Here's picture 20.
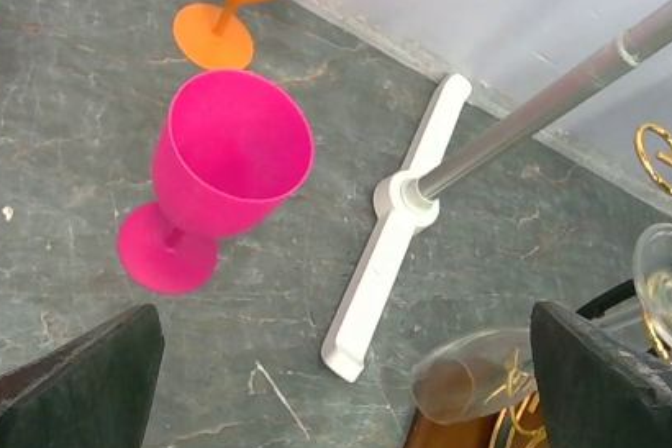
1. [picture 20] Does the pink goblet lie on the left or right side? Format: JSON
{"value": "left"}
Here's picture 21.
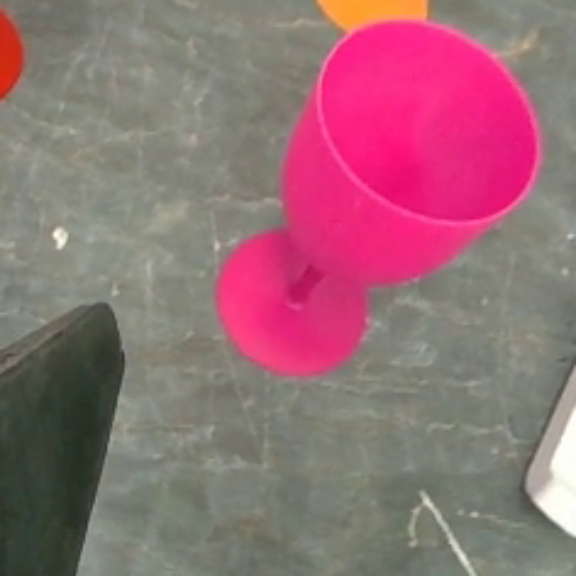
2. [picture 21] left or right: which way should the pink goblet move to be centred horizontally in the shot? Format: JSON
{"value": "left"}
